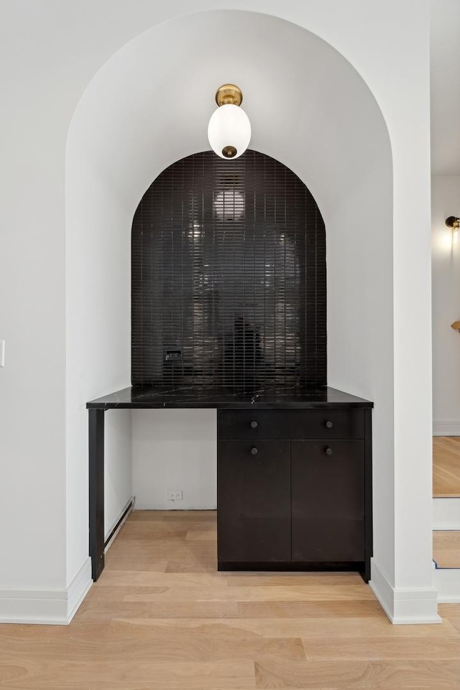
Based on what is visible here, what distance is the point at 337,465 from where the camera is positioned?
2.04 metres

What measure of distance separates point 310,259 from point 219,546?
186 centimetres

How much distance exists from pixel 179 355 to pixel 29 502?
1.32 meters

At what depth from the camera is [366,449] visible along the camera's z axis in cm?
202

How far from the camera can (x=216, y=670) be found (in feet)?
4.83

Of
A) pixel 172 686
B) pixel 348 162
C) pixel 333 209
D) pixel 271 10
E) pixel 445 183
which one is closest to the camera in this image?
pixel 172 686

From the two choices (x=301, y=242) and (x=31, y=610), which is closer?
(x=31, y=610)

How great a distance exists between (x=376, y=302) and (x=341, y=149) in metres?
0.85

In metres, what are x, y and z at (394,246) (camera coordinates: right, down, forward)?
(0.70, -0.42, 1.76)

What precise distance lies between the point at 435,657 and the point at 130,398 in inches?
65.9

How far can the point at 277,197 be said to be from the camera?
2.80 meters

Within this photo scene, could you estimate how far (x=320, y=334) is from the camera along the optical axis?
2.81 m

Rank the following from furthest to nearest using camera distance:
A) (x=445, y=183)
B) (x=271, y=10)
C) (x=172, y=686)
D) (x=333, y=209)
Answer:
(x=445, y=183) → (x=333, y=209) → (x=271, y=10) → (x=172, y=686)

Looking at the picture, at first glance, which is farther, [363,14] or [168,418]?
[168,418]

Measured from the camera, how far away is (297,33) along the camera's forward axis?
1.74 m

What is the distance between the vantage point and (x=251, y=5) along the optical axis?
5.55 ft

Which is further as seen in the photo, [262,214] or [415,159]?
[262,214]

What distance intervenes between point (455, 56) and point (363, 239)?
1.13 meters

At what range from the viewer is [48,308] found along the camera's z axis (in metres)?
1.77

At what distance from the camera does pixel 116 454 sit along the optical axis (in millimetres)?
2471

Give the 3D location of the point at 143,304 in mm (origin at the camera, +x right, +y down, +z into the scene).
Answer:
(-597, -282, 2840)

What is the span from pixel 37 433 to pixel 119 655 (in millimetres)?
919

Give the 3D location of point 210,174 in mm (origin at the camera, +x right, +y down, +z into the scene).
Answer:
(-130, -1162, 2811)
